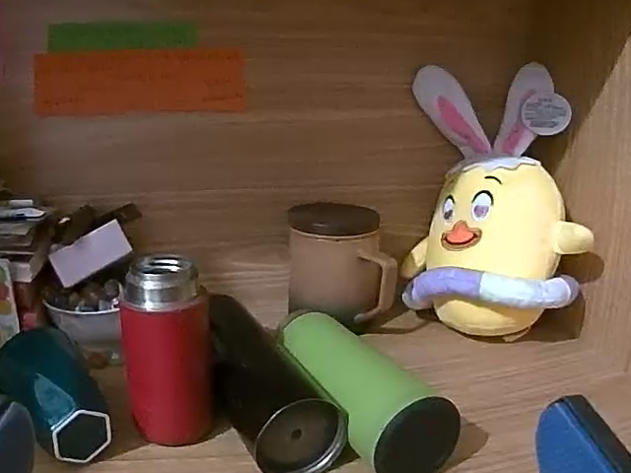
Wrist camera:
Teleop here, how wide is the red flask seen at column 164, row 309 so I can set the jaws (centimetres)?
Around 5.8 centimetres, I'd say.

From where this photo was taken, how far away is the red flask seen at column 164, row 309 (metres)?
About 0.381 metres from the camera.

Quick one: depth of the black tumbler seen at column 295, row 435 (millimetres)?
Maybe 373 millimetres.

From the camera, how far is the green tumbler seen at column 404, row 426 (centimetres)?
The green tumbler seen at column 404, row 426 sits about 34.9 centimetres away.

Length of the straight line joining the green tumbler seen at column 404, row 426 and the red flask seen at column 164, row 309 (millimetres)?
approx 168 millimetres

